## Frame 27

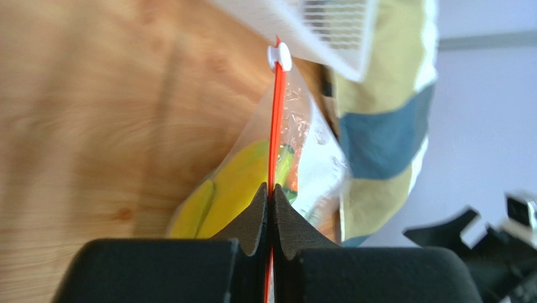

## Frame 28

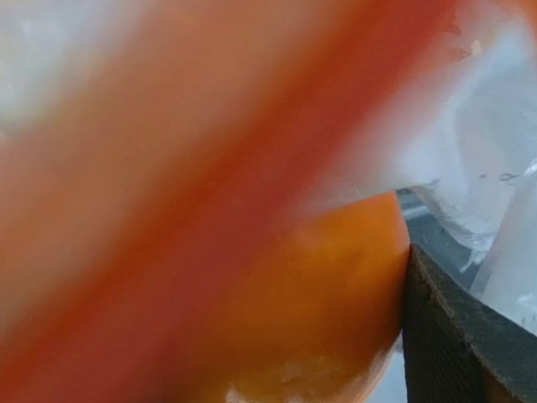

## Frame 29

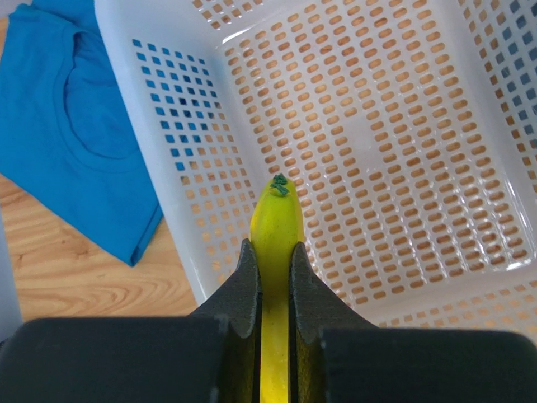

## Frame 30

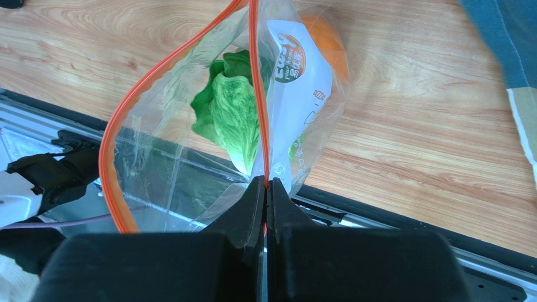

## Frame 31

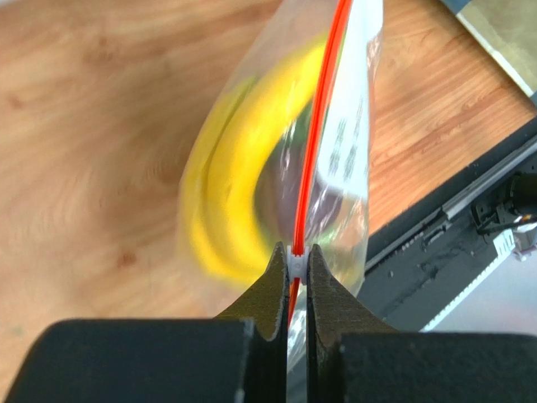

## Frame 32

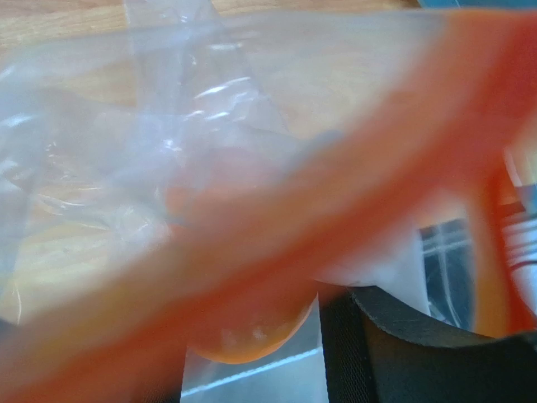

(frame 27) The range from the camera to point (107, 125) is 19.9 cm.
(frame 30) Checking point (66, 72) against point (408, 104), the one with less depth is point (408, 104).
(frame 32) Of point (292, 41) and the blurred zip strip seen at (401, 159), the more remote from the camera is the blurred zip strip seen at (401, 159).
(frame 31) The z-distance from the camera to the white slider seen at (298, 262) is 12.5 cm.
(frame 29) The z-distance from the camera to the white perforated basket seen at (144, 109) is 24.7 cm.
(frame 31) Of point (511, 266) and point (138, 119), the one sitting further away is point (511, 266).
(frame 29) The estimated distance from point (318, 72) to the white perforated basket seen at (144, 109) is 14.7 cm.
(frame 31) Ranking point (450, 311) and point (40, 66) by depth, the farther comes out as point (450, 311).
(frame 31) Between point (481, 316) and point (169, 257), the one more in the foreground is point (169, 257).
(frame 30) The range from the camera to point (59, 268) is 3.1 cm.
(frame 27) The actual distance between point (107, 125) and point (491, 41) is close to 101.6 cm.
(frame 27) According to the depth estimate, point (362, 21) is 37.3 cm from the camera.
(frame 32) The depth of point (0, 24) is 21.8 cm.
